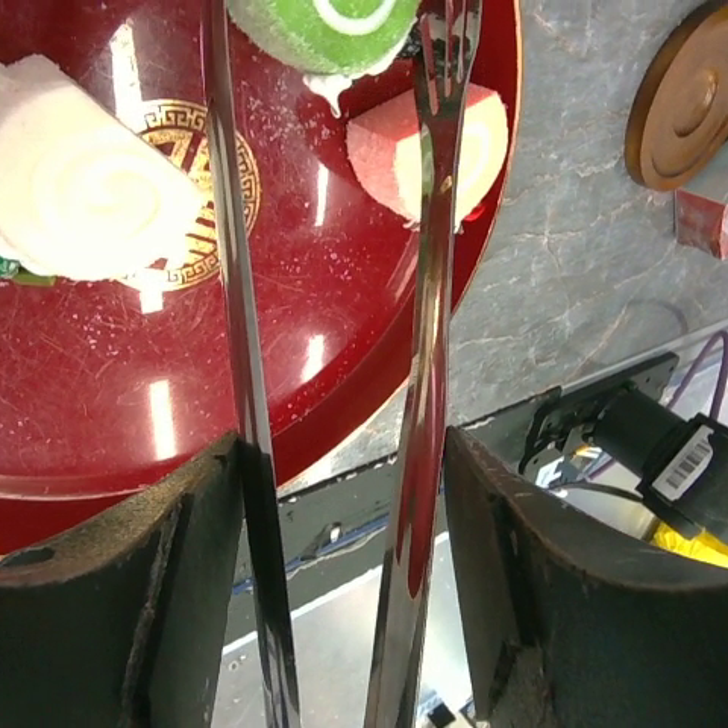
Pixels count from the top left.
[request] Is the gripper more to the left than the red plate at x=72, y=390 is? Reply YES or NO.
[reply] NO.
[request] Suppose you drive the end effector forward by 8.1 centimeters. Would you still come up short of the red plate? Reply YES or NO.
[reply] NO.
